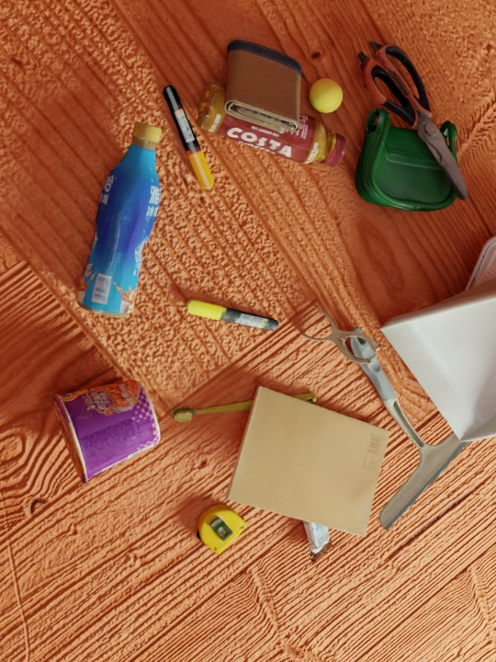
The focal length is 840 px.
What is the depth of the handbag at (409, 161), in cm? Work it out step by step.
Opposite edges: (358, 157), (454, 157)
True span ≈ 12.0 cm
Span in pixels = 454 − 358 = 96 px
Depth = focal length × true span / span in pixels = 840 × 12.0 / 96 = 105.0 cm
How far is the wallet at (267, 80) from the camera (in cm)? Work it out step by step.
Opposite edges: (262, 46), (263, 127)
True span ≈ 9.1 cm
Span in pixels = √((263 − 262)² + (127 − 46)²) = 81 px
Depth = focal length × true span / span in pixels = 840 × 9.1 / 81 = 94.4 cm
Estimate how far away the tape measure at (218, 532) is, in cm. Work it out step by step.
Opposite edges: (202, 542), (234, 510)
True span ≈ 6.0 cm
Span in pixels = √((234 − 202)² + (542 − 510)²) = 45 px
Depth = focal length × true span / span in pixels = 840 × 6.0 / 45 = 112.0 cm
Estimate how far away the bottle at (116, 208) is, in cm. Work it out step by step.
Opposite edges: (148, 123), (100, 314)
True span ≈ 22.3 cm
Span in pixels = √((148 − 100)² + (314 − 123)²) = 197 px
Depth = focal length × true span / span in pixels = 840 × 22.3 / 197 = 95.1 cm
